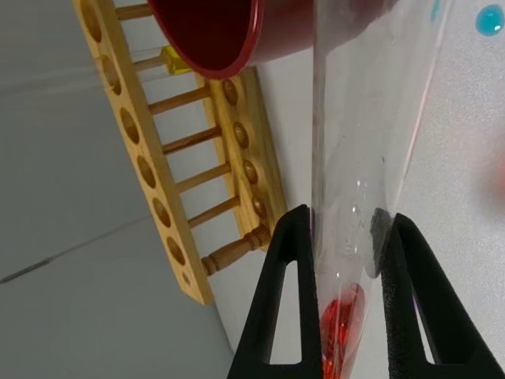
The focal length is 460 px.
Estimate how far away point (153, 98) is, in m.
0.46
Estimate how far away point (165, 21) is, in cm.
18.1
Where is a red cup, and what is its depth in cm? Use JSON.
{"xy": [233, 26], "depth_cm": 18.7}
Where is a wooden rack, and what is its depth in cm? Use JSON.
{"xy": [236, 132], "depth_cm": 33.8}
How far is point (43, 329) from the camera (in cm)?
48.7
